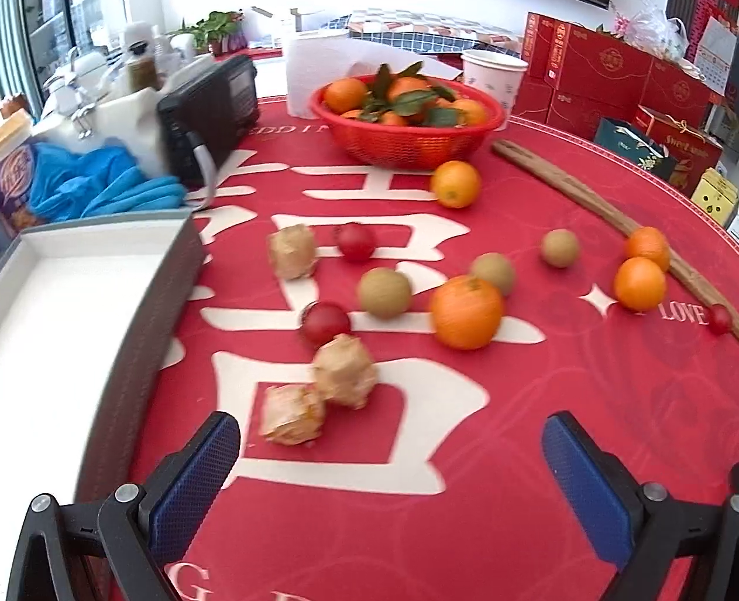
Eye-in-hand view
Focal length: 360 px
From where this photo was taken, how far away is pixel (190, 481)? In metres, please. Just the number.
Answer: 0.074
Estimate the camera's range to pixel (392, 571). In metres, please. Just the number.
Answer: 0.118
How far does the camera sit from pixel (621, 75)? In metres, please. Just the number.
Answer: 0.898
